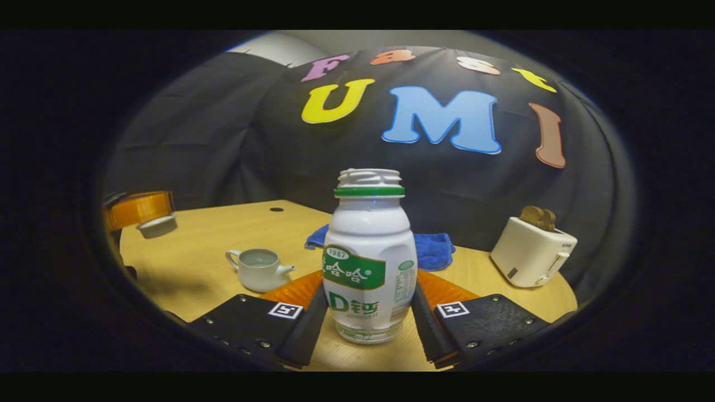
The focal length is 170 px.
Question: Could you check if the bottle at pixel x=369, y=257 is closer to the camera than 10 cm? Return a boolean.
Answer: true

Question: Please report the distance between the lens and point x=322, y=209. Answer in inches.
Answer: Its depth is about 25.7 in.

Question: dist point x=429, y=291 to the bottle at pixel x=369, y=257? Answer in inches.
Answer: roughly 2.2 in

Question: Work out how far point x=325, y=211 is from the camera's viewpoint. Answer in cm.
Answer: Looks like 64.9 cm.

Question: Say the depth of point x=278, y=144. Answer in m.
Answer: Point x=278, y=144 sits about 0.619 m away.

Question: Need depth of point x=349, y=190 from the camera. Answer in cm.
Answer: Maybe 8.9 cm.

